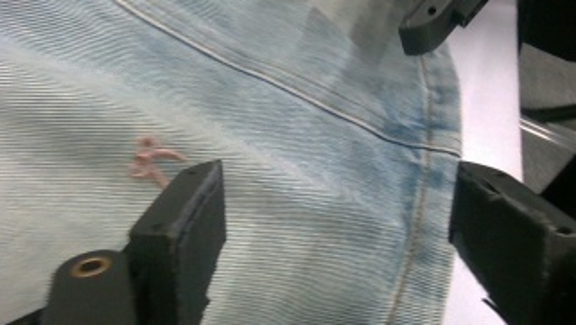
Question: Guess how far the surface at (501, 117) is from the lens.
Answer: Depth: 209 millimetres.

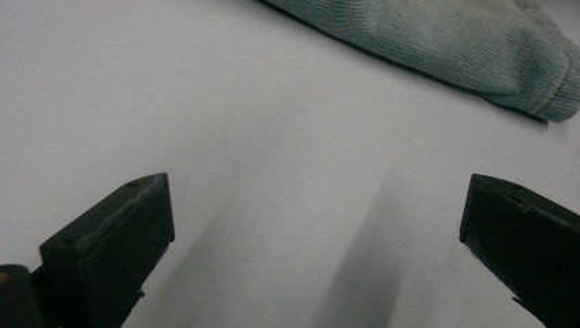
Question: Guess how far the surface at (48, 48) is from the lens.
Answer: Depth: 151 millimetres.

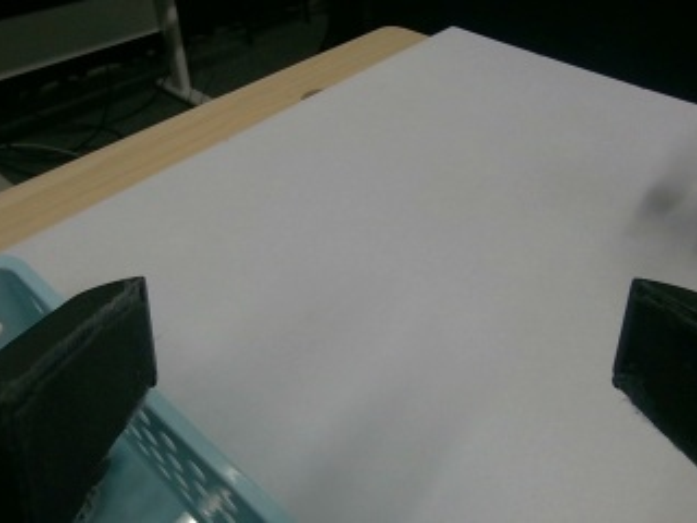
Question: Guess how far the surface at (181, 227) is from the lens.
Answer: Depth: 339 millimetres.

